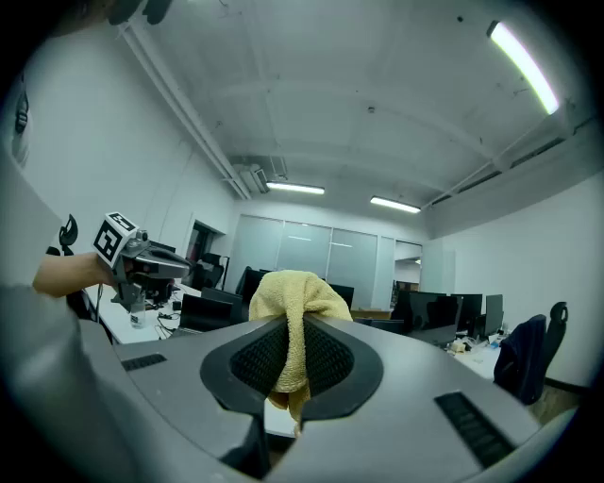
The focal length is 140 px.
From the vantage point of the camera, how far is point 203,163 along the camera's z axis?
7.191ft

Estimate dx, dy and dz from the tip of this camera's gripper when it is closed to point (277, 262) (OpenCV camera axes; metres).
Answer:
(-0.517, 0.435, 3.197)

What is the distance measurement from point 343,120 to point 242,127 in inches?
72.71

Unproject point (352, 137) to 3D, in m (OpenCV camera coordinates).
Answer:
(0.950, -1.910, 2.177)

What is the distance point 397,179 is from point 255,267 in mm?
4059

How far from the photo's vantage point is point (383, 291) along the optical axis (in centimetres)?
309.7

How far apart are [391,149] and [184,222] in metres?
4.000

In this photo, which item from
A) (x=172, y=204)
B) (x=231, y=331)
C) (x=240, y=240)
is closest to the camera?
(x=231, y=331)

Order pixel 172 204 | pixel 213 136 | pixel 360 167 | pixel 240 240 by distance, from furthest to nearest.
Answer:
pixel 240 240 → pixel 360 167 → pixel 213 136 → pixel 172 204

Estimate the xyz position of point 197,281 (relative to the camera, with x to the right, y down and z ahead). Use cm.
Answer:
(-161.8, 62.6, 193.5)

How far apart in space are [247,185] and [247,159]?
0.625 meters

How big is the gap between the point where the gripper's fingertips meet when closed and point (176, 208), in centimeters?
270.6

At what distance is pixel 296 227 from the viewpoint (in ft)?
11.316

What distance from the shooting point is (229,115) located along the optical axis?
186.6cm

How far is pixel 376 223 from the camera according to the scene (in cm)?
341.1

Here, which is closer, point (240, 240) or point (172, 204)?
point (172, 204)

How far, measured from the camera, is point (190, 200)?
210.8cm

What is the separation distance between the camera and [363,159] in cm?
253.7

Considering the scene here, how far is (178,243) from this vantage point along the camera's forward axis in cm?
200.1

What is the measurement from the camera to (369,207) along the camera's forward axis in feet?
11.426

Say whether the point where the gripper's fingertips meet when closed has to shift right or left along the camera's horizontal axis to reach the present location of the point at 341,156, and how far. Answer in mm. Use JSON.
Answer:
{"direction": "right", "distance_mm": 831}

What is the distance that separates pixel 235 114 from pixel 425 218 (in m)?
5.230

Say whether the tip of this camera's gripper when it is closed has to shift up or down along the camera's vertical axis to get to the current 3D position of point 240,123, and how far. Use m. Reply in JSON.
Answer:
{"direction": "up", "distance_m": 2.231}

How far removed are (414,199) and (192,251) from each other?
19.219 feet

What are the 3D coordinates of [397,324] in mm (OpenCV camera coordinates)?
(660, 556, 779)

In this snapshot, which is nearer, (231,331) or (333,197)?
(231,331)

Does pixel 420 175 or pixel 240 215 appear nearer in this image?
pixel 420 175
